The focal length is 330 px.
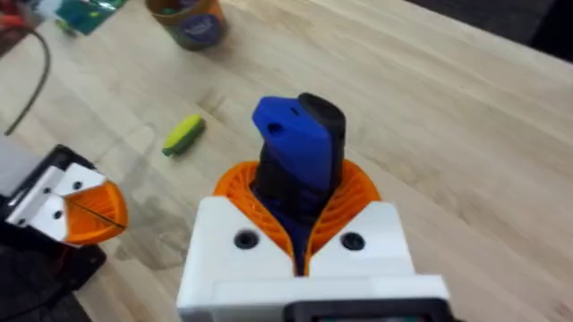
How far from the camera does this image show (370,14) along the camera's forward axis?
0.66m

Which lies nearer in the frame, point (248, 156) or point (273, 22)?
point (248, 156)

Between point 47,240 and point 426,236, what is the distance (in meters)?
0.55

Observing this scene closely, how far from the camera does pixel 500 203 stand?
46.2 centimetres

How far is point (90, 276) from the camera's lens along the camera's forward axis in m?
0.50

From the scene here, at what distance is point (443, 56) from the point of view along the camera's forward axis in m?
0.58

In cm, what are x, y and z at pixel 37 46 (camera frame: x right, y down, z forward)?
(-60.8, -26.6, 78.5)

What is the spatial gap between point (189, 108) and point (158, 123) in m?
0.06

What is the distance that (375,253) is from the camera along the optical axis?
122 millimetres

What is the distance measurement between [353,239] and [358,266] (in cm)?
1.6

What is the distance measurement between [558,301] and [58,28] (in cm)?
110.3

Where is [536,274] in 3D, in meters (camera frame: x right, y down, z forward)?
(0.314, 0.151, 0.417)

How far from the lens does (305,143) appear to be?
15.3 centimetres

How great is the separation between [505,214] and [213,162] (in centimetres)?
45.0

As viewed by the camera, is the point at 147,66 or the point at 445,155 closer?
the point at 445,155

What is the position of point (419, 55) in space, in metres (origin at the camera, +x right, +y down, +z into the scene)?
(0.235, -0.185, 0.596)

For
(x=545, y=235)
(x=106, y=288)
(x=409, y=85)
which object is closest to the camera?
(x=545, y=235)

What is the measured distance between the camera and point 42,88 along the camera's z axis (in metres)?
0.72

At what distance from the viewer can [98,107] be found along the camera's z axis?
66.4 centimetres

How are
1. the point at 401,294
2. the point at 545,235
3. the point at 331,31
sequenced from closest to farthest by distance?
1. the point at 401,294
2. the point at 545,235
3. the point at 331,31

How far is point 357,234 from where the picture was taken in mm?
132

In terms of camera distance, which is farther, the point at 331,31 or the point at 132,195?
the point at 331,31

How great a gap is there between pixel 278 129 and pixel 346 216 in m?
0.05
